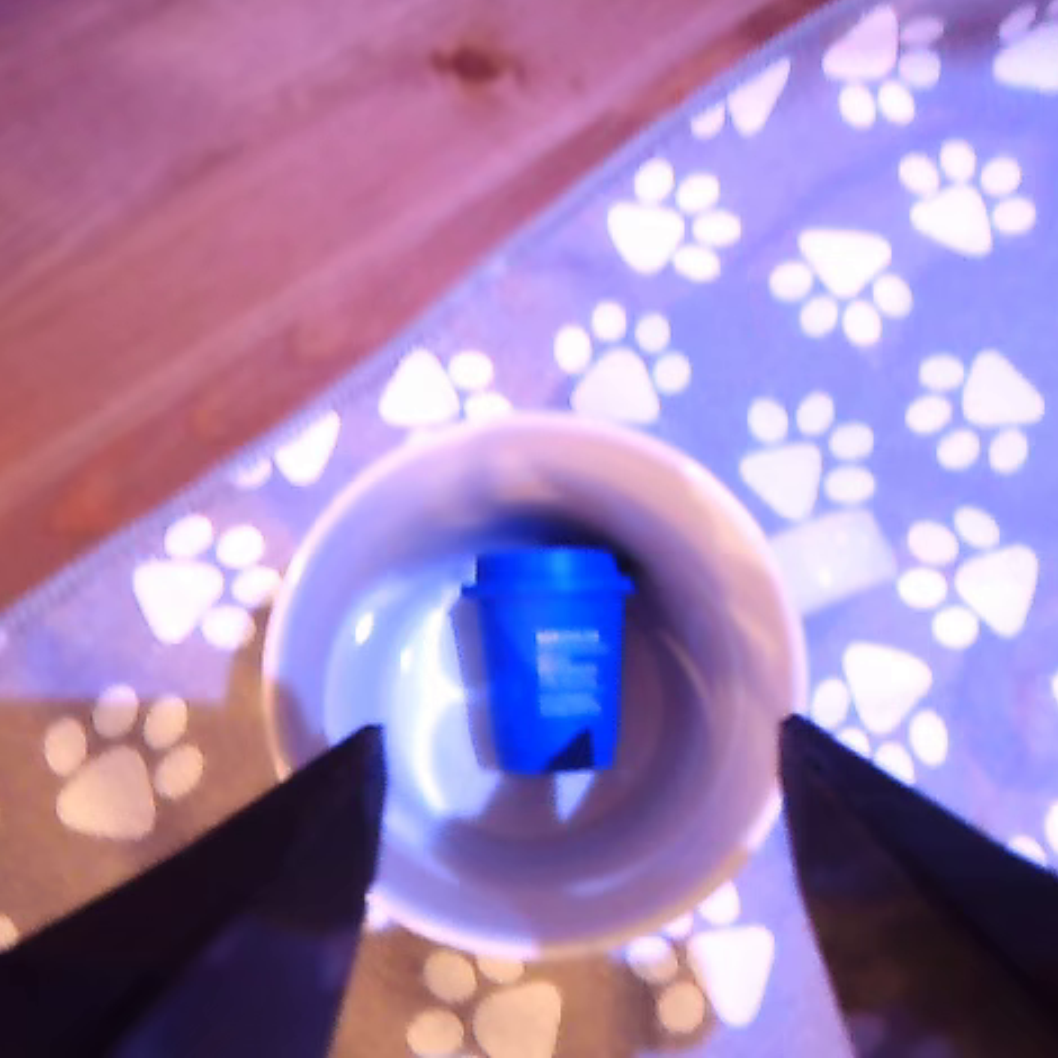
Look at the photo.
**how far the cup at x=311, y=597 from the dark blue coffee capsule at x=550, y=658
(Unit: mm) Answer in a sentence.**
It comes to 54mm.

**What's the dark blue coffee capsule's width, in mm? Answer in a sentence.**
My estimate is 28mm.

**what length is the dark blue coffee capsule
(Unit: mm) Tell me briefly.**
Probably 45mm.

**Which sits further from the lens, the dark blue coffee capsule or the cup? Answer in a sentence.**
The dark blue coffee capsule is farther.

